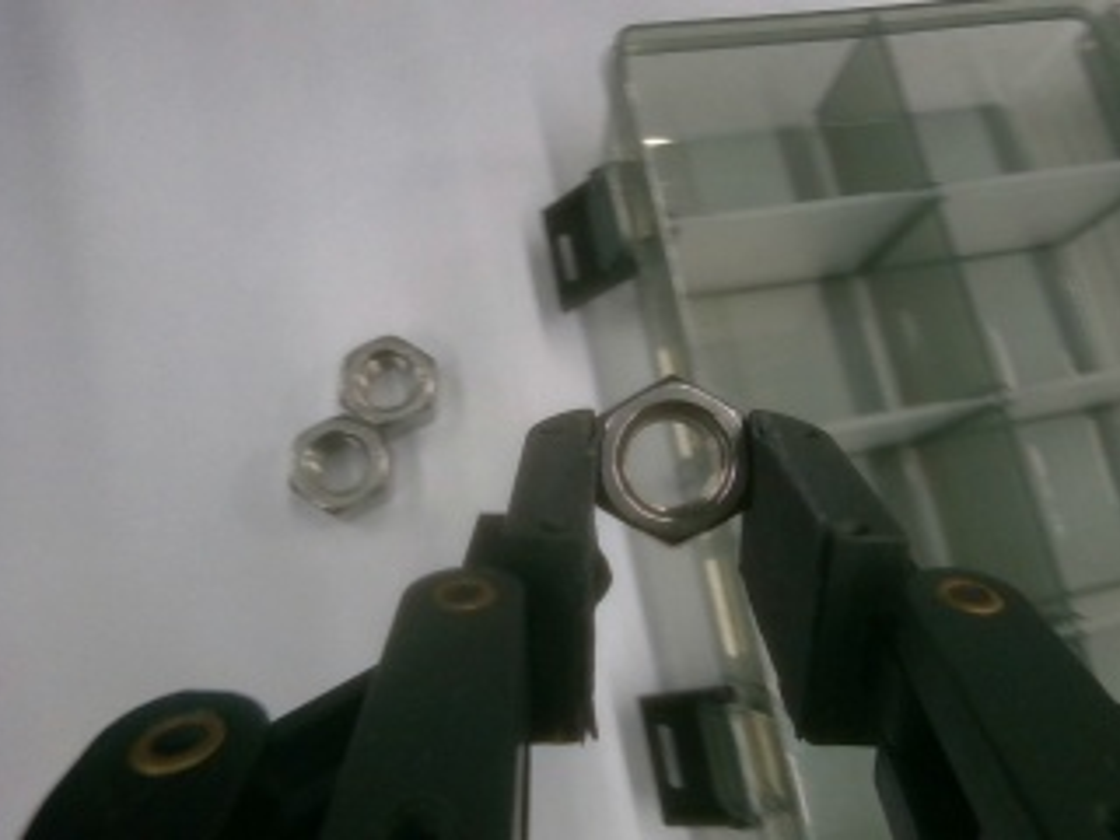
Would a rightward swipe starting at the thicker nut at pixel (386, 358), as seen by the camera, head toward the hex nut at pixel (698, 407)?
yes

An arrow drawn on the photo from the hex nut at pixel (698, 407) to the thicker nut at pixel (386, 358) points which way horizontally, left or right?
left

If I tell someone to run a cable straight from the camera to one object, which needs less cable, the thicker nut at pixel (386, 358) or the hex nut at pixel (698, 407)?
the hex nut

